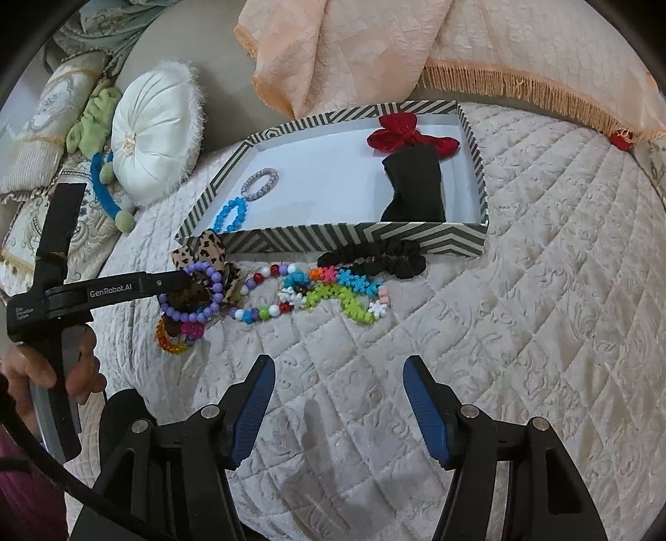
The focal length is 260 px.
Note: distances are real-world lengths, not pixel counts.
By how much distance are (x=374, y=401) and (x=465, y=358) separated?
0.202 feet

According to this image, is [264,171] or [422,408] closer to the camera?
[422,408]

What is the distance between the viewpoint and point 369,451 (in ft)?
0.428

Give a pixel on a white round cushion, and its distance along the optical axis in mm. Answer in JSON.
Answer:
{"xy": [154, 133], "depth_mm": 367}

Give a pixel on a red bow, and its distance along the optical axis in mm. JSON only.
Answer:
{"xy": [412, 135], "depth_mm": 234}

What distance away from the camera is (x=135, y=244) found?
432mm

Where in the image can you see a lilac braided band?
(260, 183)

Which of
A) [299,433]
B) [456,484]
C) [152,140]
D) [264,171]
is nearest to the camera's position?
[456,484]

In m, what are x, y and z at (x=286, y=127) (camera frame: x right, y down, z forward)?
(-0.075, -0.259, 0.330)

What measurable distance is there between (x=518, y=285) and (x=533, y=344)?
4.4 centimetres

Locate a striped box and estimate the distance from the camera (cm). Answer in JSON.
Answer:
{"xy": [333, 241], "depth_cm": 19.7}

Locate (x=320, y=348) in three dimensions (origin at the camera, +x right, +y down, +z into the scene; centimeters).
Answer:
(-1.0, 3.7, 17.5)

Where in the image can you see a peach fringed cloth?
(416, 54)

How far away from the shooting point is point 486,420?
66mm

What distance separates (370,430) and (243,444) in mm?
90

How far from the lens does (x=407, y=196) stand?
0.175 meters

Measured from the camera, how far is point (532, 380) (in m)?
0.116

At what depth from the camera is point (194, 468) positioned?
1.92 inches

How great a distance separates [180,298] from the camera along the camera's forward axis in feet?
0.685

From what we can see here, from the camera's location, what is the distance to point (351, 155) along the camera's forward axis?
0.278 metres

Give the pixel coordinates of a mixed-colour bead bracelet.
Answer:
(267, 308)

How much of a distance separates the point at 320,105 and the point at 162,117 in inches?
13.39

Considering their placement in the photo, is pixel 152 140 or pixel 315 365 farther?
pixel 152 140
